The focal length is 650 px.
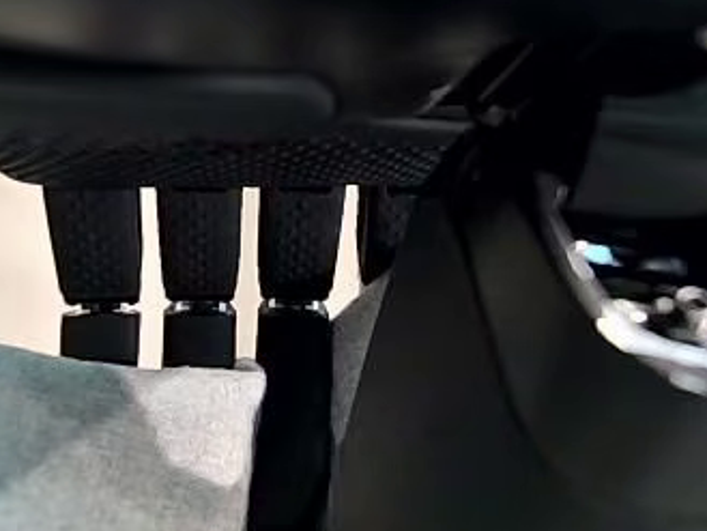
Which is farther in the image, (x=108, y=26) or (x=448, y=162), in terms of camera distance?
(x=448, y=162)

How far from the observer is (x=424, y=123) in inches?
3.09

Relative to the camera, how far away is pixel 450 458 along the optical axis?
7.7 centimetres

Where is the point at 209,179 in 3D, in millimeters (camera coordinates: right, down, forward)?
(-24, -14, 105)

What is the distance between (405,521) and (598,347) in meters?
0.037

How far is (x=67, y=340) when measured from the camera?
12.9 centimetres

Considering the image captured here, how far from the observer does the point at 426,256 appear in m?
0.079

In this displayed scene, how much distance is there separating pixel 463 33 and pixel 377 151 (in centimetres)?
3.0

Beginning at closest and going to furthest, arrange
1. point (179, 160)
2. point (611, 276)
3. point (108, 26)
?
point (108, 26)
point (611, 276)
point (179, 160)

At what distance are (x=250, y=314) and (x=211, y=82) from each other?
88mm

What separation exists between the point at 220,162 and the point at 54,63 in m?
0.041

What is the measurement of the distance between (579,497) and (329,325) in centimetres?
7.3

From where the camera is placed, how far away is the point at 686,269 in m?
0.075

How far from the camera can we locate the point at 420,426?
8.1 cm

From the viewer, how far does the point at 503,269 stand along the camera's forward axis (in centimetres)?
6.9

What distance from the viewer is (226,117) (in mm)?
65

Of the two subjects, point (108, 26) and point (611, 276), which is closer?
point (108, 26)

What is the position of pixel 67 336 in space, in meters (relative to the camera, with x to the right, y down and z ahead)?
(-0.060, 0.015, 0.129)

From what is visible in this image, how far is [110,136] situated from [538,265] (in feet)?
0.152

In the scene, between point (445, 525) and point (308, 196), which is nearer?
point (445, 525)

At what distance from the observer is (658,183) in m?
0.069

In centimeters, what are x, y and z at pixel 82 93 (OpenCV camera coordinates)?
(-2.6, -1.7, 6.0)

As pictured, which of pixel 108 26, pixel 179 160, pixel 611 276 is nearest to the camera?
pixel 108 26
